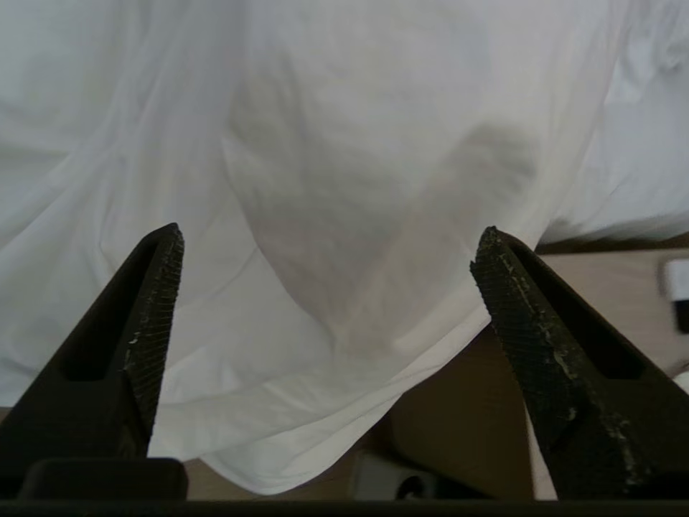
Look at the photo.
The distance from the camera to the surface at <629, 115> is 20 in.
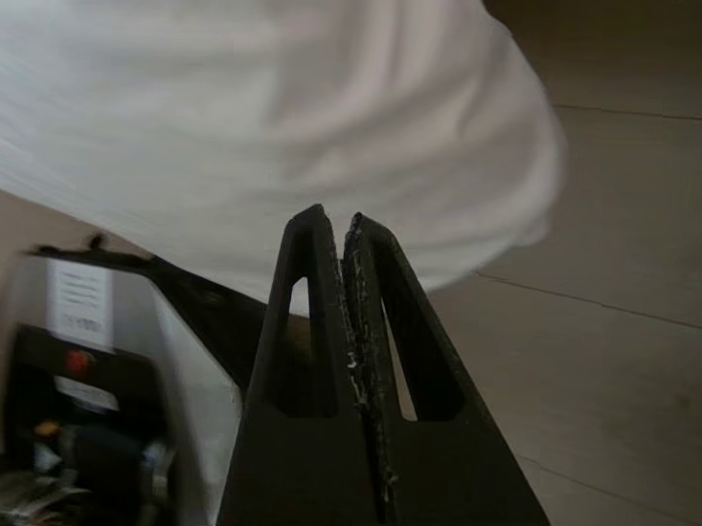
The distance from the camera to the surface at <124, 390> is 26 in.
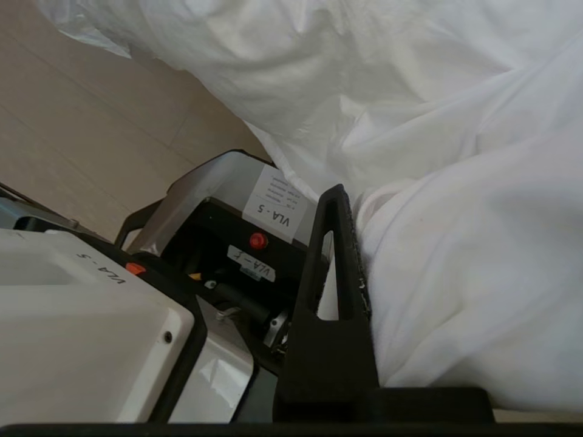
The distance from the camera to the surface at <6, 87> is 54 in.
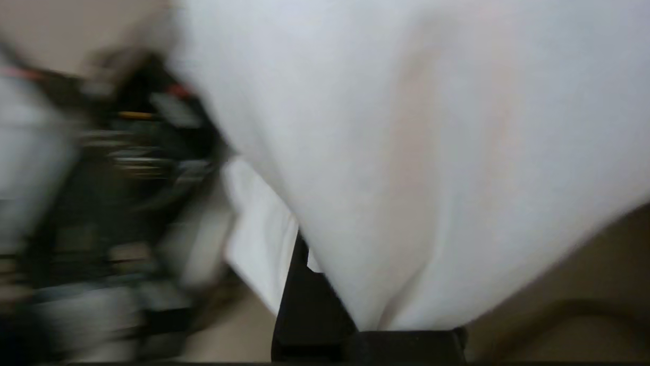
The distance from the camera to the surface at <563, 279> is 25 in.
